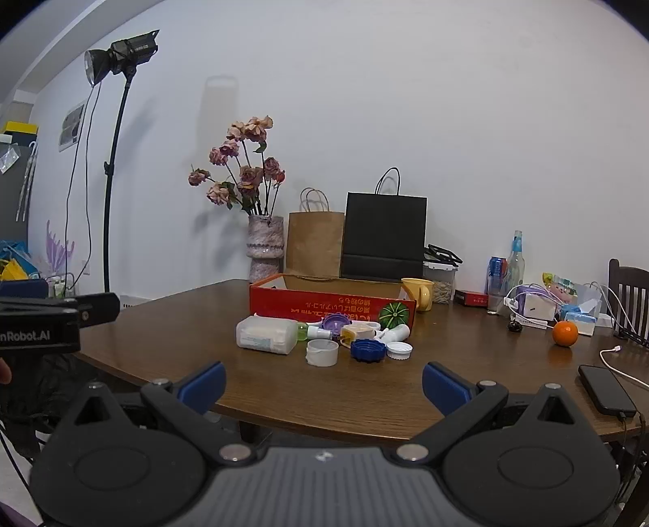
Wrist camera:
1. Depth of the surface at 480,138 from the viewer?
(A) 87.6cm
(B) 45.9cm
(A) 87.6cm
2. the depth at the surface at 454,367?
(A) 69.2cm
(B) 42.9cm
(B) 42.9cm
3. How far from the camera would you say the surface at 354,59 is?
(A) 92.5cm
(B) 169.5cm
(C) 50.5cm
(A) 92.5cm
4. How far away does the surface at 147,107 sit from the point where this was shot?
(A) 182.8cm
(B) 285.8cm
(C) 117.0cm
(C) 117.0cm
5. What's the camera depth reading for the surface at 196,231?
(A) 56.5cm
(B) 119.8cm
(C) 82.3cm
(B) 119.8cm
